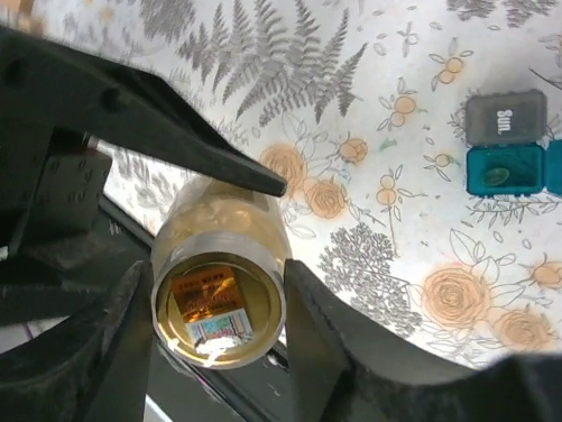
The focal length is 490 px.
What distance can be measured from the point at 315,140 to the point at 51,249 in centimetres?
21.6

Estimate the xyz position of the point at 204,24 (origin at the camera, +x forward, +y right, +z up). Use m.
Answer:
(0.385, -0.062, 0.150)

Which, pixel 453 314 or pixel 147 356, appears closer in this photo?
pixel 147 356

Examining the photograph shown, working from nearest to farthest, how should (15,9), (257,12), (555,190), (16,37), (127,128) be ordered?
1. (16,37)
2. (127,128)
3. (555,190)
4. (257,12)
5. (15,9)

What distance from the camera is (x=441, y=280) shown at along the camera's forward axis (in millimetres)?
329

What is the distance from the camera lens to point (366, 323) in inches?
3.82

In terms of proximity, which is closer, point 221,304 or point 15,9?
point 221,304

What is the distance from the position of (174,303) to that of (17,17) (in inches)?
18.80

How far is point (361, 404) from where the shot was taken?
6.9 cm

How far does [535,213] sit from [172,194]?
0.27m

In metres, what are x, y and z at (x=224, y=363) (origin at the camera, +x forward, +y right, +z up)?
(0.144, -0.017, -0.046)

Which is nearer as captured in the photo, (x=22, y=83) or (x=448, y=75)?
(x=22, y=83)

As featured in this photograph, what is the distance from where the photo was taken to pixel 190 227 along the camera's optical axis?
159 mm

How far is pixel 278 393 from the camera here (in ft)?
1.27

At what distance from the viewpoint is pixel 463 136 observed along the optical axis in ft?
1.03

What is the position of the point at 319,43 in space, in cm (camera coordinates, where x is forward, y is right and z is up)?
(34.7, 2.6, 11.8)

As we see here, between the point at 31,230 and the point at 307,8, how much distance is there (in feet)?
0.84

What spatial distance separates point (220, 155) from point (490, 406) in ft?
0.47

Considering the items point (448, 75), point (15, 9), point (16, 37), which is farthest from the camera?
point (15, 9)

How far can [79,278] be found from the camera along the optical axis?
0.17 meters

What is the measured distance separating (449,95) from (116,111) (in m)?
0.23

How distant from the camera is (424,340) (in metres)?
0.34

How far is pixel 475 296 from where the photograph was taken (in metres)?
0.32
